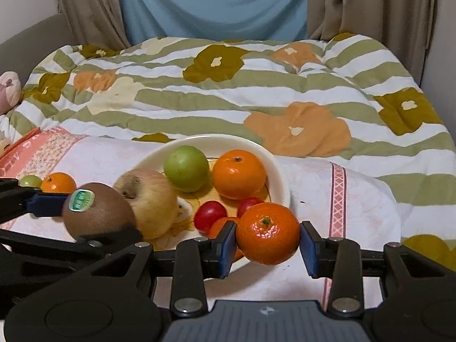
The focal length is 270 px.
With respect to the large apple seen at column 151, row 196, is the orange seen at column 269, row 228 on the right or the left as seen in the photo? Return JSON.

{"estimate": "right"}

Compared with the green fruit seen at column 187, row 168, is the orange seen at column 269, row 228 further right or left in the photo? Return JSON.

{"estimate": "right"}

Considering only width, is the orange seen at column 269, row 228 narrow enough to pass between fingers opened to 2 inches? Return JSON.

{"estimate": true}

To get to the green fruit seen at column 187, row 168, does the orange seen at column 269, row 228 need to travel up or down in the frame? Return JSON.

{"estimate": "up"}

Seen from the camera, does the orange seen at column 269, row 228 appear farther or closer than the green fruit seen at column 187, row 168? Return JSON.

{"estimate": "closer"}

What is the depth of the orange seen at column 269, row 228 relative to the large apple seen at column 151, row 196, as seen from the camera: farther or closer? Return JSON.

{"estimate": "closer"}

